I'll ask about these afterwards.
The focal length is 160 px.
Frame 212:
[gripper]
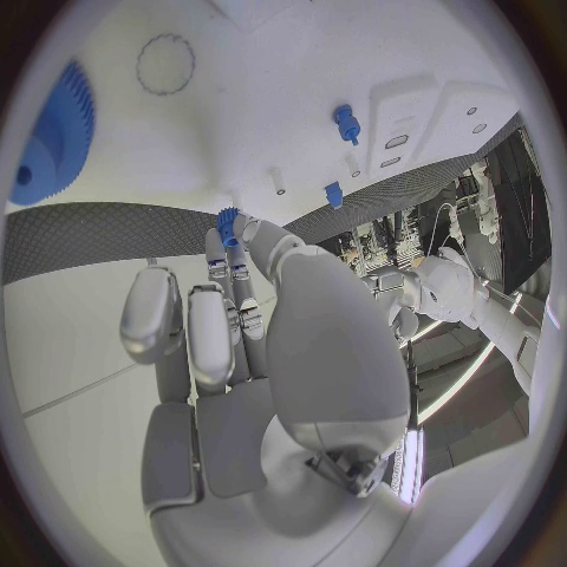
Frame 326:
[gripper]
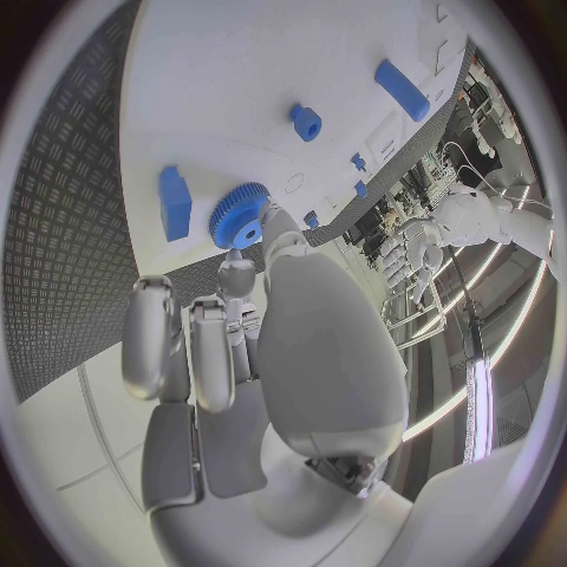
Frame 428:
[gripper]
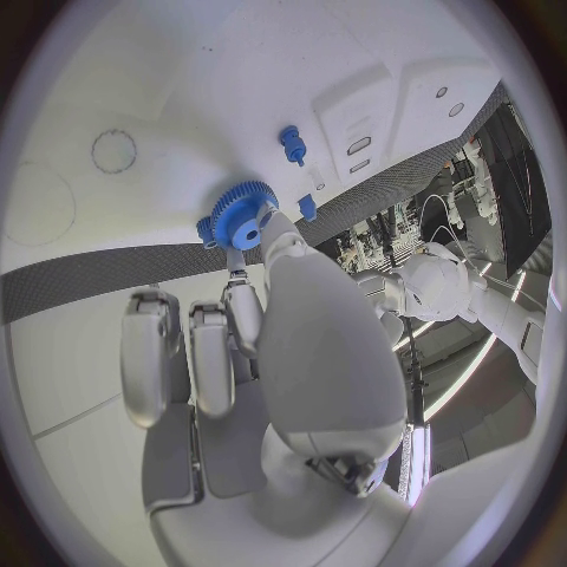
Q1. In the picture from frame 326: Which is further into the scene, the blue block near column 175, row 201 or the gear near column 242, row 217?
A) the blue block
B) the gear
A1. B

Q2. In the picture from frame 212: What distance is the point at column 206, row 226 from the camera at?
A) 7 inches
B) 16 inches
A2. A

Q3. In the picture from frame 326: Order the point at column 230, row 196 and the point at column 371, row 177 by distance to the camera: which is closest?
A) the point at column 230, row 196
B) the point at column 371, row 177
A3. A

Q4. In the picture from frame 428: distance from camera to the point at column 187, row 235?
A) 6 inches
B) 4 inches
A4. A

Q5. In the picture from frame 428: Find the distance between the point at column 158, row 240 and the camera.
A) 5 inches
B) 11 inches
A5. A

